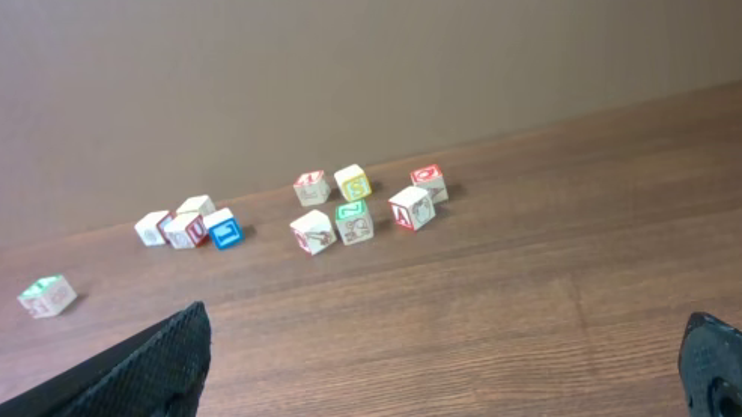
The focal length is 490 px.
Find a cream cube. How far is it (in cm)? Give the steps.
Location: (310, 226)
Edge pixels: (305, 216), (324, 248)
Apparent size = √((324 - 305)² + (248 - 216)²) = 37 px
Real size ≈ 3.7 cm
Depth = focal length · real size / apparent size = 490 · 3.7 / 37 = 49.0 cm
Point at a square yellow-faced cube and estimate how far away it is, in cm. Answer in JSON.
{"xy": [351, 178], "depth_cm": 55.1}
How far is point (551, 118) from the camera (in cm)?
62.2
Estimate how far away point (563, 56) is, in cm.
58.7
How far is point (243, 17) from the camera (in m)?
0.556
